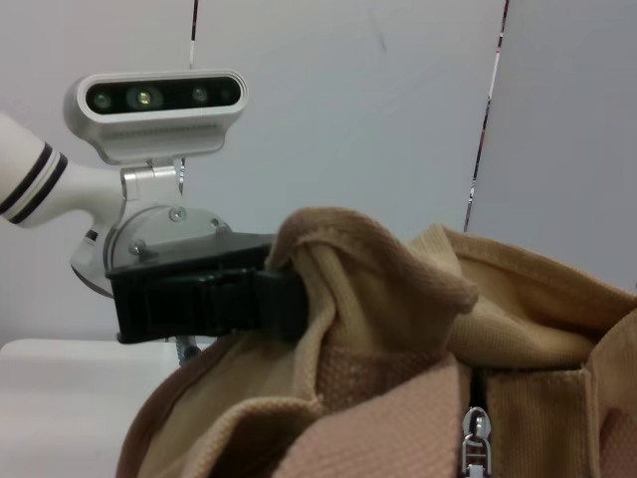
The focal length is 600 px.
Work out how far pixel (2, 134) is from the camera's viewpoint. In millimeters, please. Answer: 370 millimeters.
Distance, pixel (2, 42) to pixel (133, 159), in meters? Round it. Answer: 0.48 meters.
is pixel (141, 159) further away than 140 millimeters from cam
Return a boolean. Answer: True
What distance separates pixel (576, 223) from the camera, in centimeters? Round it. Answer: 68 centimeters.
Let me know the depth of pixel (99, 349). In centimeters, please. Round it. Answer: 78 centimeters.
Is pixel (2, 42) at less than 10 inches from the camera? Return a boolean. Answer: False
